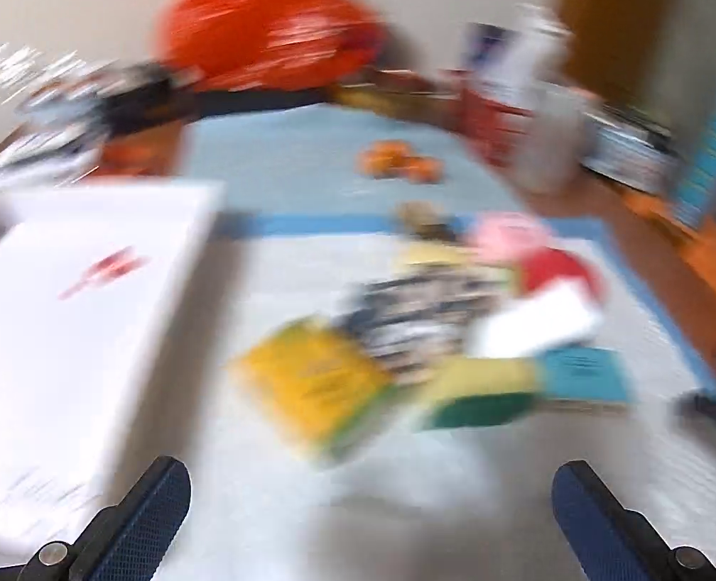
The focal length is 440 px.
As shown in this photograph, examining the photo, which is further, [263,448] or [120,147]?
[120,147]

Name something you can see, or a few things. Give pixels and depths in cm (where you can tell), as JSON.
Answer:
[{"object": "yellow-green sponge", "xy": [474, 394], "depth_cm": 21.4}, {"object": "white box", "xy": [42, 337], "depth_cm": 24.2}, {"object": "red plush", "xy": [560, 269]}, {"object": "teal box", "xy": [584, 376], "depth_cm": 25.6}, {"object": "red-orange bag", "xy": [270, 21], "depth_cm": 51.1}, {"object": "pink plush", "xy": [506, 234], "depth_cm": 36.4}]

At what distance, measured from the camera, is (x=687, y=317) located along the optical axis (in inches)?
15.44

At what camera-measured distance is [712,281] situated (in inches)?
18.82

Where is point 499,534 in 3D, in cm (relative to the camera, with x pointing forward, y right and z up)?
(19.5, 7.5, -12.7)

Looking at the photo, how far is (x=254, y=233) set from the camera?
368 millimetres

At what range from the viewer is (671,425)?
27.0 centimetres

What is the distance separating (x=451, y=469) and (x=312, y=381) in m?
0.091

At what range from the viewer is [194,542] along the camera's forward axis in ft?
0.561

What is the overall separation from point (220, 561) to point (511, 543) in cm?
14.8

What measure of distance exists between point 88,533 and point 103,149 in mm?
491

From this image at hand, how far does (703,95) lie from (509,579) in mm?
1376

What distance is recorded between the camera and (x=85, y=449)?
0.192 meters

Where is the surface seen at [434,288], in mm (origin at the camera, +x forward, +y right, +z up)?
(242, 42, 2)

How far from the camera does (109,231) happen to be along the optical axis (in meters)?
0.342

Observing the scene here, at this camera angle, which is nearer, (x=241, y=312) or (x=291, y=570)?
(x=291, y=570)

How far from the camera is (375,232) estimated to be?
39.6 cm

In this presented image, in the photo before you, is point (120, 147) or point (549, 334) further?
point (120, 147)
